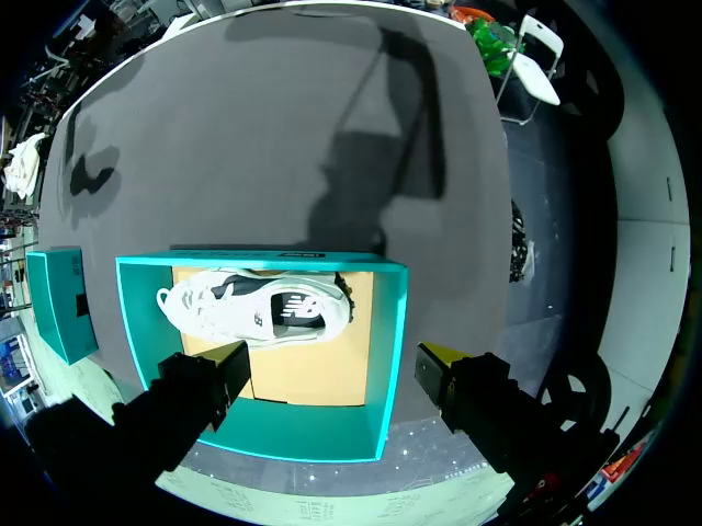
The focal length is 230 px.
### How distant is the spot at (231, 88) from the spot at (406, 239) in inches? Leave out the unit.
17.0

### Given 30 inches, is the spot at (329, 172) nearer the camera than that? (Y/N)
Y.

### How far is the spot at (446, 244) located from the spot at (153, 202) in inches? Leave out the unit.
21.7

